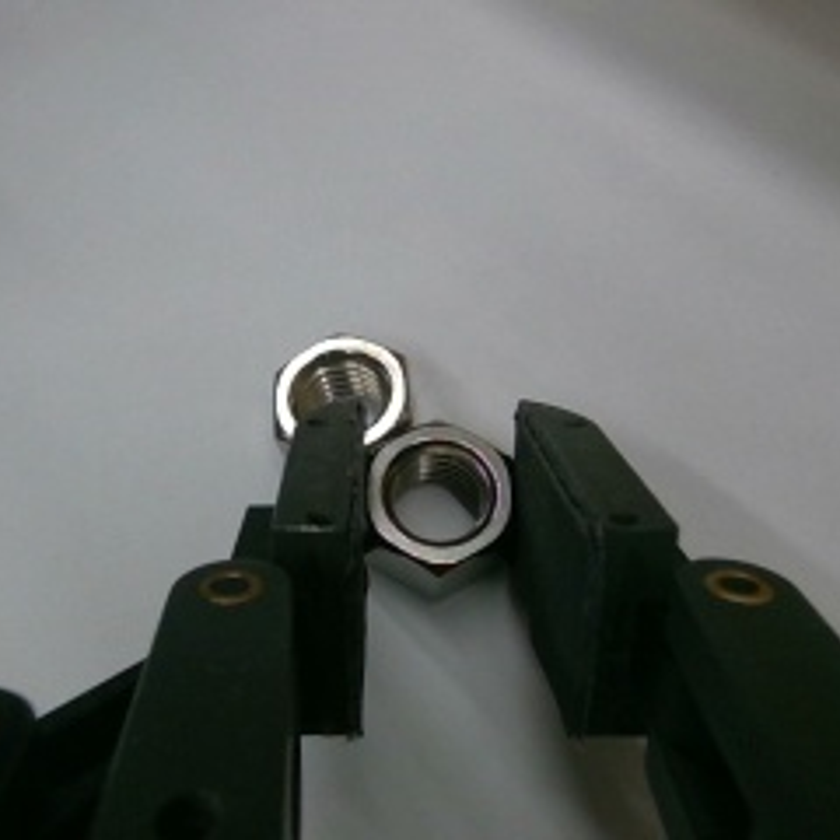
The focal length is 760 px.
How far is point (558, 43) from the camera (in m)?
0.162
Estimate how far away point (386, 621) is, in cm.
10.4
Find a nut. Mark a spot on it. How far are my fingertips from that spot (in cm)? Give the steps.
Where the fingertips would meet: pixel (436, 463), depth: about 11.2 cm
Nut: pixel (344, 369), depth: about 10.5 cm
Forward = object depth - fingertip depth = 10.5 - 11.2 = -0.7 cm
Right of the fingertips: about -1.3 cm
Down from the fingertips: about -1.3 cm
Total distance = sqrt(forward^2 + right^2 + down^2) = sqrt((-0.7)^2 + (-1.3)^2 + (-1.3)^2) = 2.0 cm
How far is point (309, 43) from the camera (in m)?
0.174
